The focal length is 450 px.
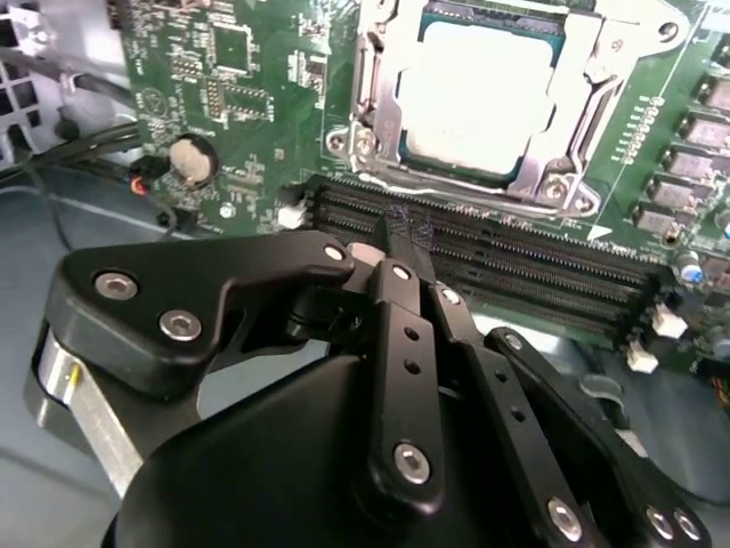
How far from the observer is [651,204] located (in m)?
0.15

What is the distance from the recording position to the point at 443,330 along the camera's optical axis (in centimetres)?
10.9

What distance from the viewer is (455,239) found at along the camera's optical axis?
18.4 centimetres

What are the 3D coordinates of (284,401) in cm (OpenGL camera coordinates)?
(-1.2, -2.1, -7.2)

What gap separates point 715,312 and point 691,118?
0.08m

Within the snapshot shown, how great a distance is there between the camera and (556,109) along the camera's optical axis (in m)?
0.14

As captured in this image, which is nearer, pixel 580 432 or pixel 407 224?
pixel 580 432

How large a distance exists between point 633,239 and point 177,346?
15.9 cm

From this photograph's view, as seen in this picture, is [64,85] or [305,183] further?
[64,85]

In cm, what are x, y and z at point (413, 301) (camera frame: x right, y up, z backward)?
(1.2, -0.7, -10.9)

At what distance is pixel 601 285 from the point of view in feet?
0.57

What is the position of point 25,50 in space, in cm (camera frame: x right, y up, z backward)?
(-15.6, 10.2, -20.7)

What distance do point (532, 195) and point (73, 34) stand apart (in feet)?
0.70

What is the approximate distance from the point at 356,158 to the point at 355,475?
0.13 metres

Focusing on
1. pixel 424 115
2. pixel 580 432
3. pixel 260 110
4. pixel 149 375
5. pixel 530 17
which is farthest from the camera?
pixel 260 110

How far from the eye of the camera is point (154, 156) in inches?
8.28

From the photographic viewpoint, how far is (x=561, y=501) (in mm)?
67

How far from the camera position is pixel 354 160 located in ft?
0.57

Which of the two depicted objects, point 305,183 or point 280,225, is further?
point 280,225

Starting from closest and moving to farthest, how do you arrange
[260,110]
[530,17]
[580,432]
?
[580,432], [530,17], [260,110]

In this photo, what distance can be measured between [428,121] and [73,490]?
15.7 cm

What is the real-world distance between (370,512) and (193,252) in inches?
2.22

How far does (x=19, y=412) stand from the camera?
14.6cm
